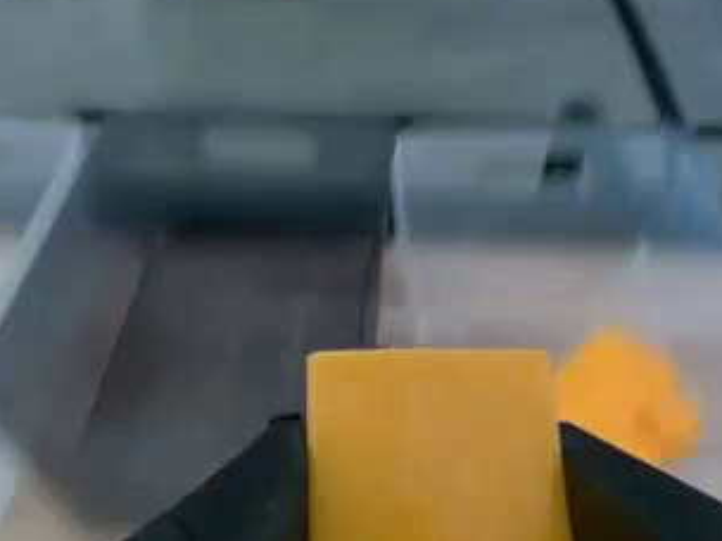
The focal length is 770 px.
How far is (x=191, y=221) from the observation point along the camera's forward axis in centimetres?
43.1

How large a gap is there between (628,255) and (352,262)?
0.495 ft

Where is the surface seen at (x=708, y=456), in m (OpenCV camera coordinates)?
(0.153, 0.082, 0.337)

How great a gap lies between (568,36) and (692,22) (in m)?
0.446

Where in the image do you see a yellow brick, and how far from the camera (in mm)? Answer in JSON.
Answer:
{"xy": [442, 499], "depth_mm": 89}

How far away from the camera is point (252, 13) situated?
2.567 metres

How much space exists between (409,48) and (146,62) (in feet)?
2.611

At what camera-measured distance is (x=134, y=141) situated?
0.383m

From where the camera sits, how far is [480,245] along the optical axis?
0.431 m

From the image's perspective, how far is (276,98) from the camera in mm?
2209

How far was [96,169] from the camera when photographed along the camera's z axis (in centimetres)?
36.6

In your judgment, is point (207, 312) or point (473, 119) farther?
point (473, 119)

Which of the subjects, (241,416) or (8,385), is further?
(241,416)

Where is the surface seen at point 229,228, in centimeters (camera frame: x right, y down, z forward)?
(-7.3, -2.3, 43.3)

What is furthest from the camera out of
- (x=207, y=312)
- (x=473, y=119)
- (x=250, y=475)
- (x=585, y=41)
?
(x=585, y=41)

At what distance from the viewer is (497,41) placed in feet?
8.066

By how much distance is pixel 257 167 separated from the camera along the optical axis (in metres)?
0.404

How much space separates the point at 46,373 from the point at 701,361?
0.988 feet
